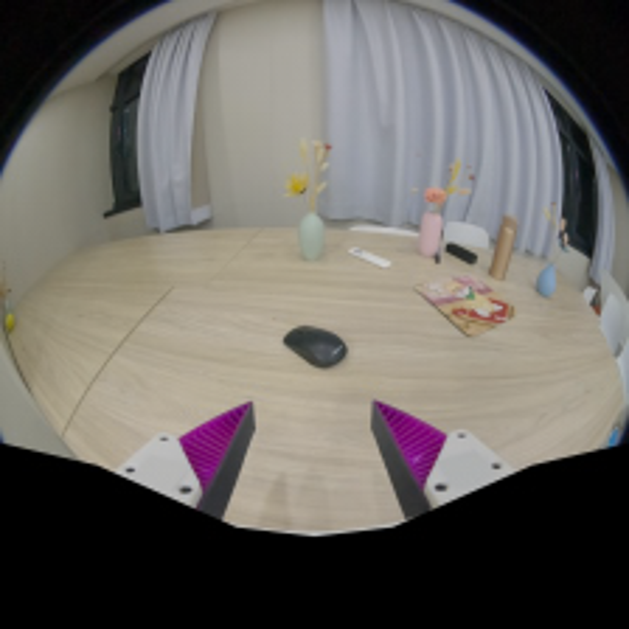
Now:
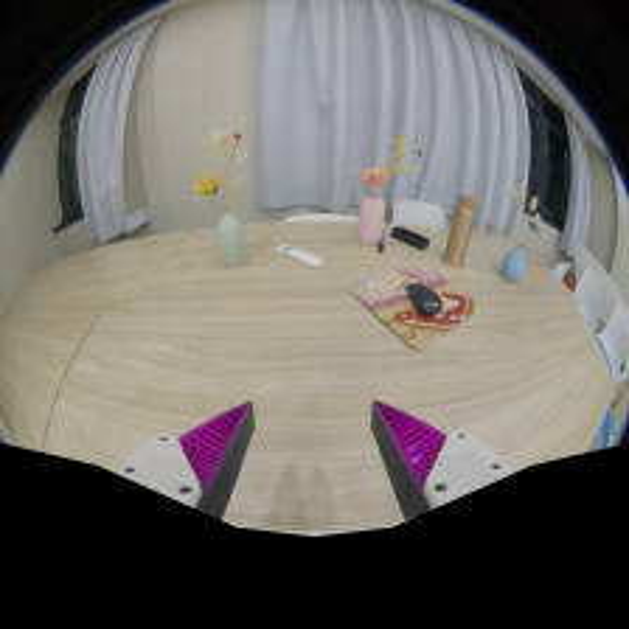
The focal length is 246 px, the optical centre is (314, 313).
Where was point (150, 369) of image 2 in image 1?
[237, 332]
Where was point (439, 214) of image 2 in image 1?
[484, 236]
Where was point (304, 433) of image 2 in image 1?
[386, 389]
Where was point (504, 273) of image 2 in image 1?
[538, 289]
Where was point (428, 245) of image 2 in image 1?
[476, 261]
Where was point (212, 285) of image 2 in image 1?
[292, 273]
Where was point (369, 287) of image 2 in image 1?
[430, 288]
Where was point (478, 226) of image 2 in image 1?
[519, 249]
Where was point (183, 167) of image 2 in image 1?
[250, 170]
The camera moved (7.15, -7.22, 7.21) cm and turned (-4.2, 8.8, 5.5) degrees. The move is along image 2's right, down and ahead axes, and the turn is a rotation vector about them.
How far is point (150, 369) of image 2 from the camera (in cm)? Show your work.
Same point in image 1: (237, 332)
Lens distortion: too large to triangulate
Estimated depth ≈ 33.3 cm
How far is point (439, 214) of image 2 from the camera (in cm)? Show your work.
Same point in image 1: (484, 236)
Lens distortion: too large to triangulate
Estimated depth ≈ 118.2 cm
